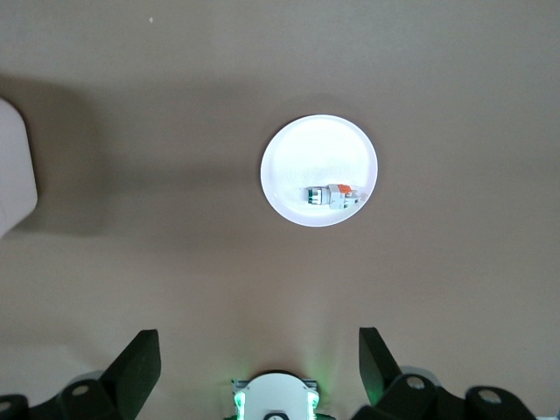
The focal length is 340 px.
Q1. Does the width of the white plate seen at [319, 150] exceed 40 cm? Answer in JSON.
A1. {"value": false}

